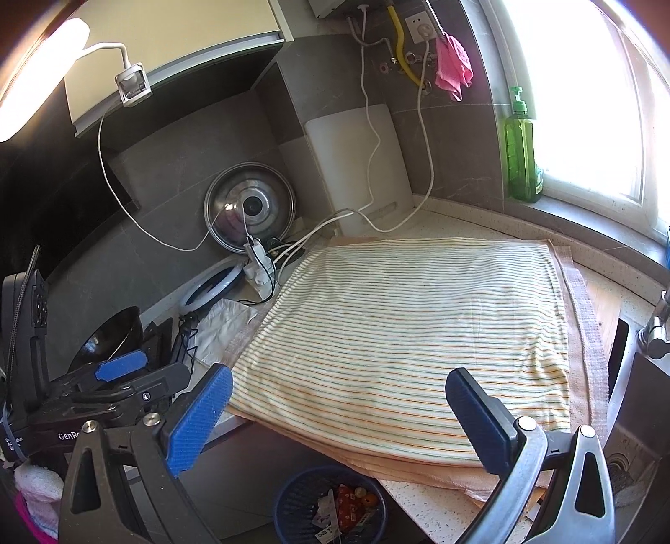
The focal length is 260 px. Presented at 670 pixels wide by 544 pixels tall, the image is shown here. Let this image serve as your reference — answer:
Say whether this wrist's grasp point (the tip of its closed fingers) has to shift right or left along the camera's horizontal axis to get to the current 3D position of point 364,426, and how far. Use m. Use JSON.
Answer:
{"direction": "right", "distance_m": 0.033}

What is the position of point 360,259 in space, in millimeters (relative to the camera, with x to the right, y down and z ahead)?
(55, -70, 598)

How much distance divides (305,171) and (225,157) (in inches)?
11.20

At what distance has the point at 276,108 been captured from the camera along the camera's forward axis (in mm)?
624

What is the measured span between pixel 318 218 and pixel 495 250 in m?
0.536

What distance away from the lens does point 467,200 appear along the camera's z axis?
626 millimetres

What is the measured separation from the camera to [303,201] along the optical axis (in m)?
0.830

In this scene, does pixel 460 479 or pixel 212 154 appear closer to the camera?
pixel 460 479

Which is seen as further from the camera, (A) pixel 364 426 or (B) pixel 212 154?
(B) pixel 212 154

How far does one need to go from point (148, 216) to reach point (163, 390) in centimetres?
79.3

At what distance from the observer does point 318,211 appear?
2.533ft

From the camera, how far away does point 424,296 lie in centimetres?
44.5

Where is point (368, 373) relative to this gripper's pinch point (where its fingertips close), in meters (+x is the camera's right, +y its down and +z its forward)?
(0.043, 0.083, 0.222)

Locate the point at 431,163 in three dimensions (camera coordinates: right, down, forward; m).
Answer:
(0.276, -0.370, 0.658)

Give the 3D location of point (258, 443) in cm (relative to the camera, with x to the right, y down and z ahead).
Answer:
(-16.2, 31.7, 44.7)

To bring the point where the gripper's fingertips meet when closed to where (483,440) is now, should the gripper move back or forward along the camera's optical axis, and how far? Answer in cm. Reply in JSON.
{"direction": "back", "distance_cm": 5.8}

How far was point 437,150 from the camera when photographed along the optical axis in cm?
61.4

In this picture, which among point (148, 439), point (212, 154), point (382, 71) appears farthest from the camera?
point (212, 154)

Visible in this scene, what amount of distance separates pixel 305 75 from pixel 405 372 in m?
0.740

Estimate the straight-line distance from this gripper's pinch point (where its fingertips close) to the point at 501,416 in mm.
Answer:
83

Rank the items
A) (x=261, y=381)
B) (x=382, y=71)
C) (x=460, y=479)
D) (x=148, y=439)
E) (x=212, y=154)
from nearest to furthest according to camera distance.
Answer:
(x=148, y=439)
(x=460, y=479)
(x=261, y=381)
(x=382, y=71)
(x=212, y=154)

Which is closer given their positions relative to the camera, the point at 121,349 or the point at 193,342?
the point at 121,349

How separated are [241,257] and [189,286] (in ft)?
0.691

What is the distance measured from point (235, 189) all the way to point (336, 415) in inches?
28.13

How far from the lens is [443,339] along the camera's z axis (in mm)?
353

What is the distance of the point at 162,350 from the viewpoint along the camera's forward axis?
55.9 centimetres

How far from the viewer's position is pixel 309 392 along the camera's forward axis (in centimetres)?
36.0
